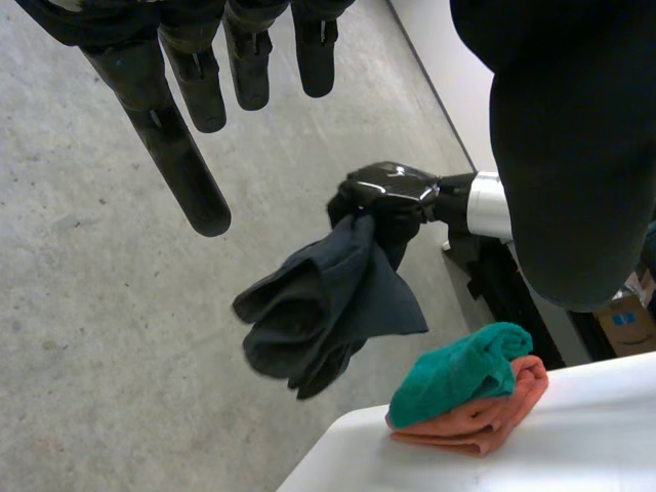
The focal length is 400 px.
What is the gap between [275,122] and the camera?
45.42 inches

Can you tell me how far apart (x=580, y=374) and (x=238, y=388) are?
0.570 metres

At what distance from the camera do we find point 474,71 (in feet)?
7.633

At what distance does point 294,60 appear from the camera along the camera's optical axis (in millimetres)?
1366

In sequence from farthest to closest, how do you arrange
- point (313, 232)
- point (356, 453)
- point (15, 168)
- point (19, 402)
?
point (313, 232), point (356, 453), point (15, 168), point (19, 402)

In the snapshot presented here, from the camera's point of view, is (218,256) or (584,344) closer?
(218,256)

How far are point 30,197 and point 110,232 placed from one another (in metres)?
0.121

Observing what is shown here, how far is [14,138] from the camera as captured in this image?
619 millimetres

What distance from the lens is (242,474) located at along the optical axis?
2.257 feet

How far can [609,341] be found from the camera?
5.176 feet

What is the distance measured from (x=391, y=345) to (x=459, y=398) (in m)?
0.626

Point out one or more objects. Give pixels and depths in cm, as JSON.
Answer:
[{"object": "grey concrete floor", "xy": [93, 309], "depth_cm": 61.1}]

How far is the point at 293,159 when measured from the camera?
3.792 ft

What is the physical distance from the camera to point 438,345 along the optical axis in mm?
1382

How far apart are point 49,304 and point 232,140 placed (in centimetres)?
56.8

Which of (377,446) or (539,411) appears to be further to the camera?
(377,446)

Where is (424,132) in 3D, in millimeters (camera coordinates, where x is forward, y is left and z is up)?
(2143, -511, 623)

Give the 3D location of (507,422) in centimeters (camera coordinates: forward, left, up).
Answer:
(54.7, -24.5, -23.8)
